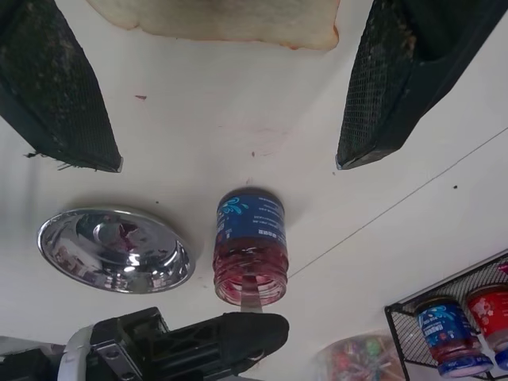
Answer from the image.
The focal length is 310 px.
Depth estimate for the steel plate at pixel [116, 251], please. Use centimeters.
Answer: 31.8
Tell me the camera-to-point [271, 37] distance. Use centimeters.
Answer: 16.5
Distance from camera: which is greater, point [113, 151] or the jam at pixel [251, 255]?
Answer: jam at pixel [251, 255]
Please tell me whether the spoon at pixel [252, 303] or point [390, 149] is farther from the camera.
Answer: spoon at pixel [252, 303]
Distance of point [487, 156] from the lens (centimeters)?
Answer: 24.1
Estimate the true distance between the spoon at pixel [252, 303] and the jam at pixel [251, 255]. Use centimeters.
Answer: 3.3
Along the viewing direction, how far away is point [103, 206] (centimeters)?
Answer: 25.8
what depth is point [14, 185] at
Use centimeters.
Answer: 25.6
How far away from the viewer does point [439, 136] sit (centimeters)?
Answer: 22.7
